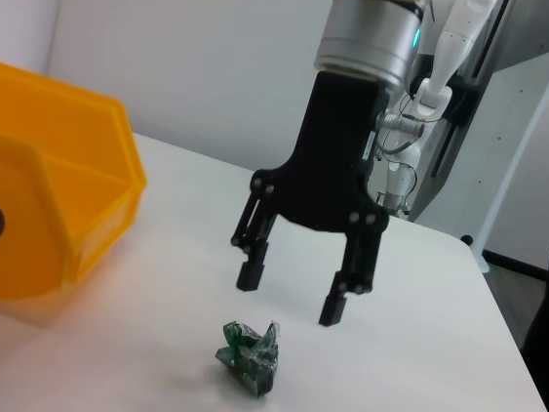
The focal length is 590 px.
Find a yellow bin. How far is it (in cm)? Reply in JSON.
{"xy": [43, 197], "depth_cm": 35.6}
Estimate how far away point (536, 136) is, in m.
2.552
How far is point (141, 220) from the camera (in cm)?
56.4
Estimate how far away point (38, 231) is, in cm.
36.5
